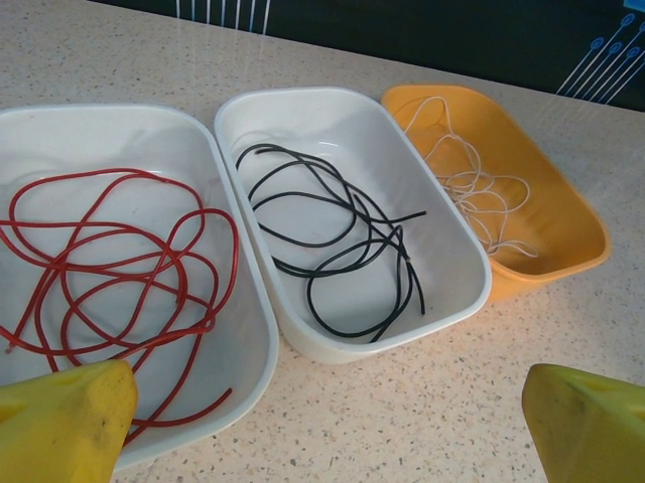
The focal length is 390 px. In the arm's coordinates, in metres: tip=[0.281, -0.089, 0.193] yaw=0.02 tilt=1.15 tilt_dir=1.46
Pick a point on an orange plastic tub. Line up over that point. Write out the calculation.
Orange plastic tub: pixel (556, 220)
Going straight down, the gripper lands at: (242, 478)
Offset right in the image ~ 0.280 m
Offset up in the image ~ 0.233 m
Image right, in the arm's axes = (cos(yaw), sin(yaw)) = (cos(0.02), sin(0.02)) = (1.000, 0.020)
Image up, in the arm's axes = (-sin(yaw), cos(yaw)) = (-0.020, 1.000)
Move = offset right * image right + offset up * image up = 0.280 * (1.000, 0.020) + 0.233 * (-0.020, 1.000) = (0.275, 0.239) m
New position = tip + move = (0.281, -0.089) + (0.275, 0.239) = (0.556, 0.150) m
Distance to move = sqrt(0.275**2 + 0.239**2) = 0.364 m
Lined up to begin with (within 0.02 m)? 0.364 >= 0.02, so no
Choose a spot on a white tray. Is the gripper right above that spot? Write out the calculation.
White tray: pixel (335, 125)
Going straight down, the gripper lands at: (242, 478)
Offset right in the image ~ 0.046 m
Offset up in the image ~ 0.307 m
Image right, in the arm's axes = (cos(yaw), sin(yaw)) = (cos(0.02), sin(0.02)) = (1.000, 0.020)
Image up, in the arm's axes = (-sin(yaw), cos(yaw)) = (-0.020, 1.000)
Move = offset right * image right + offset up * image up = 0.046 * (1.000, 0.020) + 0.307 * (-0.020, 1.000) = (0.040, 0.308) m
New position = tip + move = (0.281, -0.089) + (0.040, 0.308) = (0.321, 0.219) m
Distance to move = sqrt(0.040**2 + 0.308**2) = 0.311 m
Lined up (within 0.02 m)? 0.311 >= 0.02, so no
